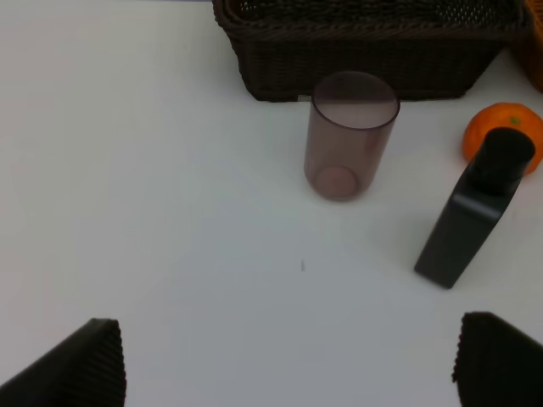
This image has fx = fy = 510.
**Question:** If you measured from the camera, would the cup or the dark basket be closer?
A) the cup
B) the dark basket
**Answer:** A

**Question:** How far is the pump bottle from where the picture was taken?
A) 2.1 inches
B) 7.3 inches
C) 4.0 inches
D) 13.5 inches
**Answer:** D

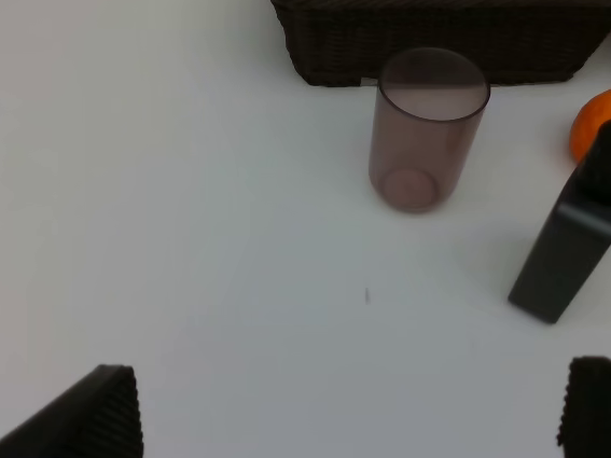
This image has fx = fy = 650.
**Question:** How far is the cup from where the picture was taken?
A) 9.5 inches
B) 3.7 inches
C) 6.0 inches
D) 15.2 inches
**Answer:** D

